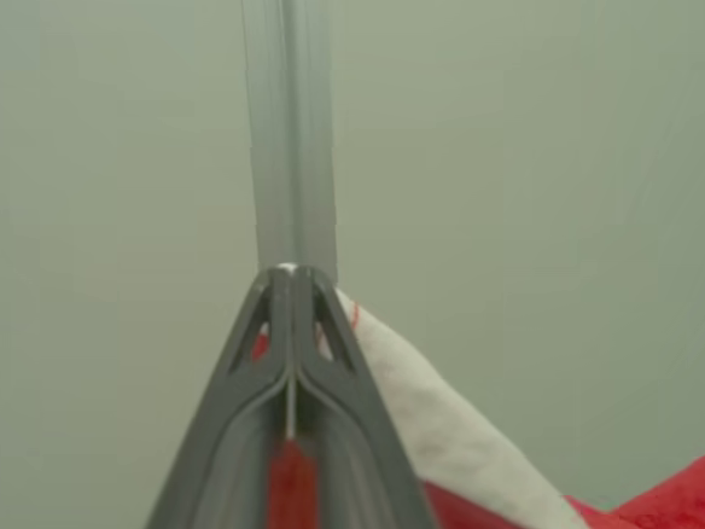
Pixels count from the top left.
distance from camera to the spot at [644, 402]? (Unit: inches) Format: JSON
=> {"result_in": 25.7}
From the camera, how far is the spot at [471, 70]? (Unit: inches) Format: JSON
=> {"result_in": 21.1}
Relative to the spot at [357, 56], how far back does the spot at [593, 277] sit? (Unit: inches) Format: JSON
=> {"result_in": 4.6}
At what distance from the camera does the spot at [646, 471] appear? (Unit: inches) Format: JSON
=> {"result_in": 26.0}
